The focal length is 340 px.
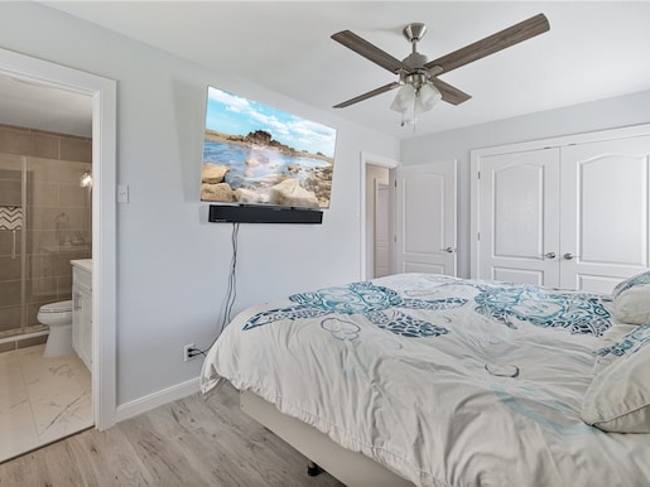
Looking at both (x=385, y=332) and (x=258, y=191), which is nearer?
(x=385, y=332)

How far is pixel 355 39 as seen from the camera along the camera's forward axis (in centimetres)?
161

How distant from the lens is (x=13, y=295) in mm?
3231

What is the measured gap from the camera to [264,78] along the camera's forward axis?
271 cm

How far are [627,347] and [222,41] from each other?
252cm

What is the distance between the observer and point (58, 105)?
277 cm

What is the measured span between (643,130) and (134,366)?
4.50m

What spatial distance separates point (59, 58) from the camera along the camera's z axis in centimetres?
177

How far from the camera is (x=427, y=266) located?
14.4 ft

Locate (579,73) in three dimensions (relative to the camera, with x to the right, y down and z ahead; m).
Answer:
(1.96, -1.31, 2.75)

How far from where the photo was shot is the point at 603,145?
3.33 m

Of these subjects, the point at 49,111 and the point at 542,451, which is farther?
the point at 49,111

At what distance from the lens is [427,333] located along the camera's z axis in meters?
1.48

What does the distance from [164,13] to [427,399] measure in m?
2.29

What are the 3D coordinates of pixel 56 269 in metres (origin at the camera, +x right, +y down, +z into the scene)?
(-2.95, 0.28, 3.49)

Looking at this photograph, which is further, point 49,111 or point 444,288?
point 49,111

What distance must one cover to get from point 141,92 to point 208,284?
54.7 inches

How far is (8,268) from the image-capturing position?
3218mm

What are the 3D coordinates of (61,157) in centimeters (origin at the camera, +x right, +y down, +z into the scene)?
(-290, -95, 350)

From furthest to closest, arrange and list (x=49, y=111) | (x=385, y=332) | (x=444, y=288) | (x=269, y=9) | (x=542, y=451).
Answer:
(x=49, y=111) → (x=444, y=288) → (x=269, y=9) → (x=385, y=332) → (x=542, y=451)

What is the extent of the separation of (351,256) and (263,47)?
2.31 metres

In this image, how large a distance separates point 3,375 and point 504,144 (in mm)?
5196

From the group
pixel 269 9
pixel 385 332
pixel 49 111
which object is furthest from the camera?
pixel 49 111
